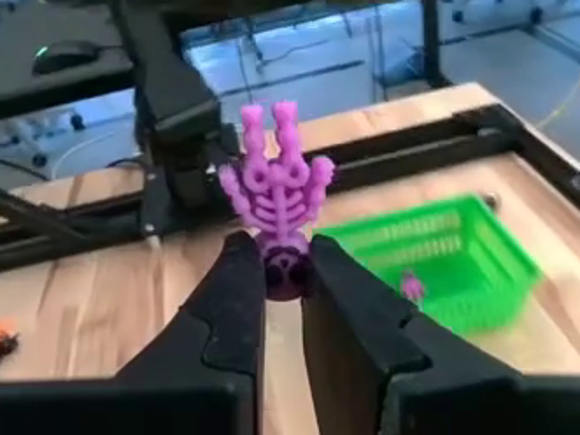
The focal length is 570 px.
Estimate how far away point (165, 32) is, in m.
0.585
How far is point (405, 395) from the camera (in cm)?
5.4
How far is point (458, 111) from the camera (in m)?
0.727
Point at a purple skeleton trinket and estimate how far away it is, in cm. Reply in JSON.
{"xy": [272, 188], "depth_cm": 10.4}
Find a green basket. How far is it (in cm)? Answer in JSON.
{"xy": [444, 241], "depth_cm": 52.1}
